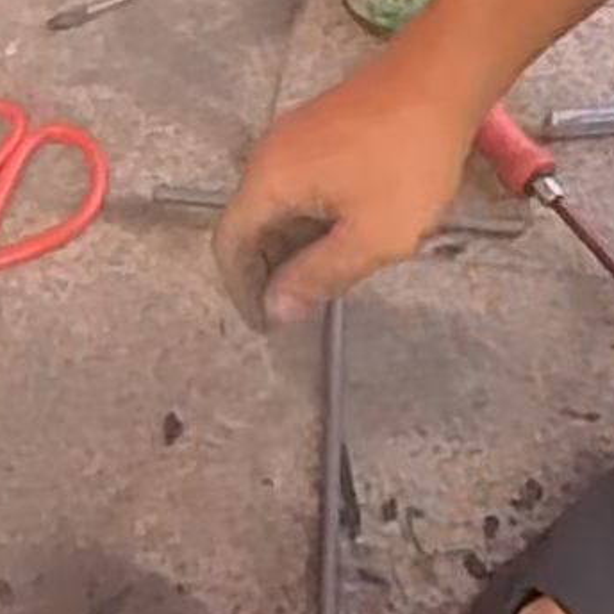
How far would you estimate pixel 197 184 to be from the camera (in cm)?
61.5

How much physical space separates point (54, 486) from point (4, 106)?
0.707ft

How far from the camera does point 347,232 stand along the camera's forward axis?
448 mm

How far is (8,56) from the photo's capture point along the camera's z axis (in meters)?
0.66

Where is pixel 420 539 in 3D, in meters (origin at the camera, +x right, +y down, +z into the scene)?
(0.046, 0.094, 0.521)

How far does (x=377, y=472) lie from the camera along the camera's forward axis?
21.05 inches

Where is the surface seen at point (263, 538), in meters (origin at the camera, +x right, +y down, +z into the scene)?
(-0.019, 0.094, 0.516)

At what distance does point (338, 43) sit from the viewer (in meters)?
0.68

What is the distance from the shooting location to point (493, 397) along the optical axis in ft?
1.84

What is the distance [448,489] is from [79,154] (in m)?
0.25

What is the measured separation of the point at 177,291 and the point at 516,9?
234 mm

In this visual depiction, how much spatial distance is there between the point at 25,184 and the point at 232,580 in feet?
0.75

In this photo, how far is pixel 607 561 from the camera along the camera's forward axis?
0.47 m

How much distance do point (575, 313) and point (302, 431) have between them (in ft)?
0.47

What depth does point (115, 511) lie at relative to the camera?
51.8 centimetres

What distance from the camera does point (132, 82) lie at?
652 millimetres

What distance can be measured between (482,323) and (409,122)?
0.17 meters

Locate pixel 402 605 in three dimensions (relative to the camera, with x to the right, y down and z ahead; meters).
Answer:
(0.037, 0.117, 0.505)
